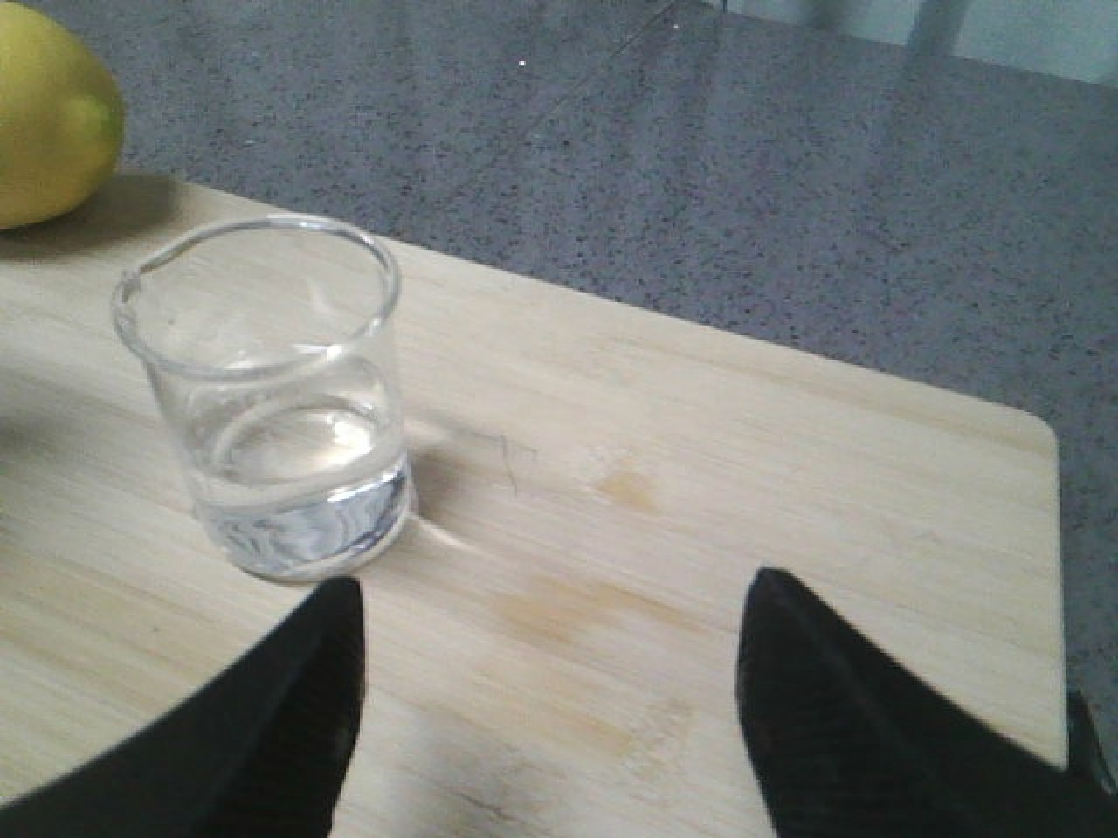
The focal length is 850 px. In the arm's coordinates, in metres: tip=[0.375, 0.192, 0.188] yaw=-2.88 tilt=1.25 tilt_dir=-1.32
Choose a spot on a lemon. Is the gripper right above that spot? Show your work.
Lemon: at (60, 96)
Where the gripper would land: (565, 806)
Offset right in the picture ~ -0.136 m
Offset up in the picture ~ 0.170 m
Picture right, in the arm's axes = (cos(yaw), sin(yaw)) = (cos(-2.88), sin(-2.88)) = (-0.966, -0.259)
Picture up, in the arm's axes = (-sin(yaw), cos(yaw)) = (0.259, -0.966)
Move = offset right * picture right + offset up * picture up = -0.136 * (-0.966, -0.259) + 0.170 * (0.259, -0.966) = (0.175, -0.129) m
Target = tip + move = (0.375, 0.192) + (0.175, -0.129) = (0.550, 0.063) m
Distance to move = sqrt(0.175**2 + (-0.129)**2) = 0.217 m
Lined up (within 0.02 m)? 0.217 >= 0.02, so no
